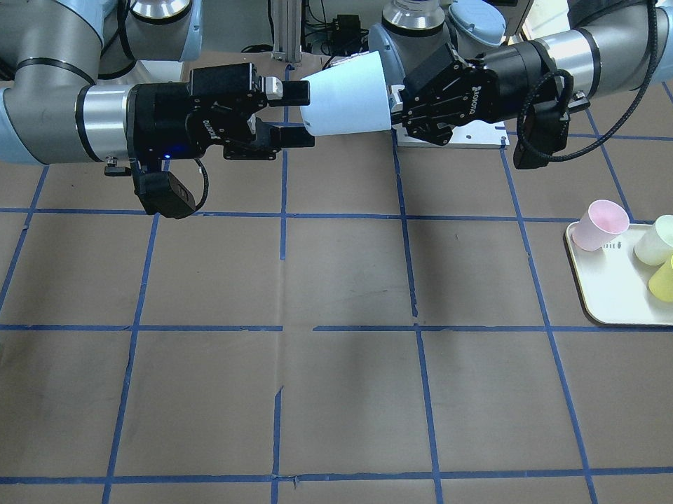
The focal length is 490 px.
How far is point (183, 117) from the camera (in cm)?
46.0
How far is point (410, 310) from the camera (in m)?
0.878
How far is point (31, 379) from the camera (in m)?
0.788
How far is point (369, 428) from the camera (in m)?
0.775
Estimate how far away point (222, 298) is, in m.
0.873
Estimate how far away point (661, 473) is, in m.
0.762
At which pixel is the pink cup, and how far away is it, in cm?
(603, 220), 94.3 cm
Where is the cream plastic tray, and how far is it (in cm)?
(613, 282), 92.6 cm
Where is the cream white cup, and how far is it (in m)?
(657, 242), 0.896 m
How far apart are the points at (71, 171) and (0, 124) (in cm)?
57.2
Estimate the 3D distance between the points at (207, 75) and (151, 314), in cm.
54.1
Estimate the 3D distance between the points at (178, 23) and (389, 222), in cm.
54.4
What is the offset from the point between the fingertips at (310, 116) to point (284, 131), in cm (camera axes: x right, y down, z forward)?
-2.9, 0.4, 4.5
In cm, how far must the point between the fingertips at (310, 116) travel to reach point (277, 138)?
5.9
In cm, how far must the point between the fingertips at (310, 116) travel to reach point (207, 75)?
11.1
